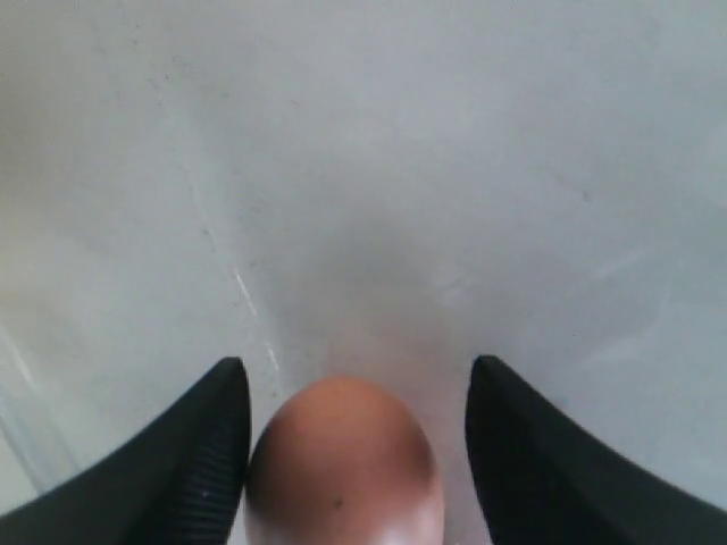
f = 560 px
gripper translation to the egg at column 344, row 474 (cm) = 0.3 to the left; 0.1 down; 2.1 back
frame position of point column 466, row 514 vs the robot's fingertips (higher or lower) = lower
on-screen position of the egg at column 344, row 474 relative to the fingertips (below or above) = below
